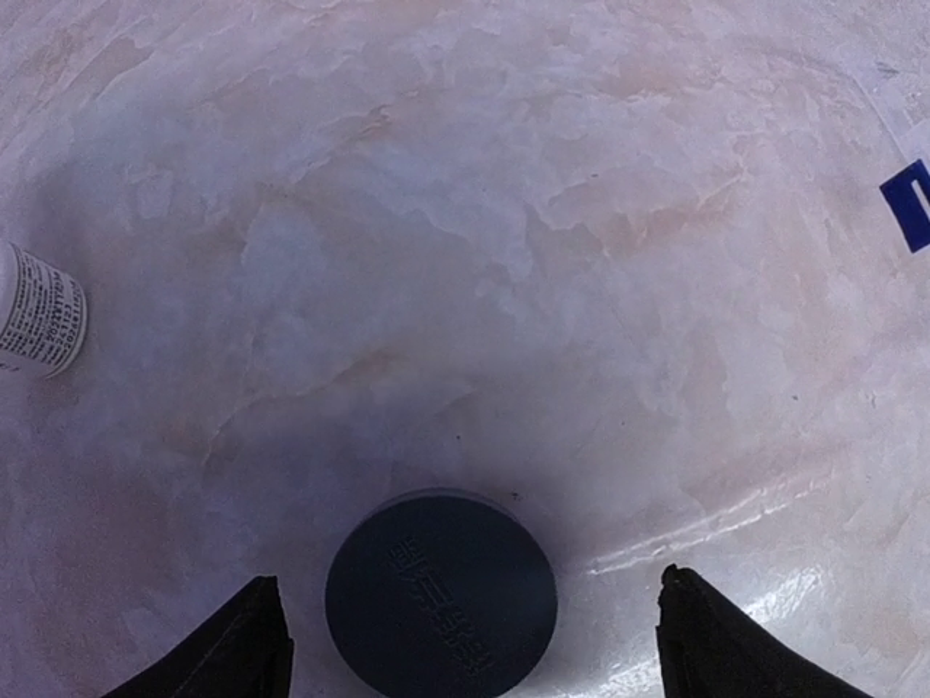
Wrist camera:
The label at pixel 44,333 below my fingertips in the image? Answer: no
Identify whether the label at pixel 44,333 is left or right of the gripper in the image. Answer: left
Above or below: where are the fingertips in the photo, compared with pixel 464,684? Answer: above
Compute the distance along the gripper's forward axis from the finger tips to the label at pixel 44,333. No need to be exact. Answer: approximately 4 centimeters
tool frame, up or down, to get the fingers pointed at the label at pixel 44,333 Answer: up
